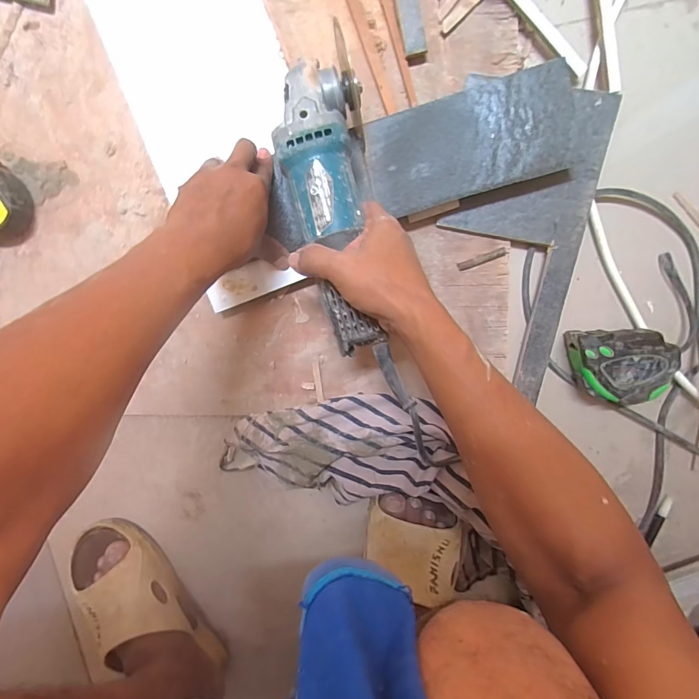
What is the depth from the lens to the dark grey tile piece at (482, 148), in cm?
38.2
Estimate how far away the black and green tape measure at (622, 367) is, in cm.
42.5
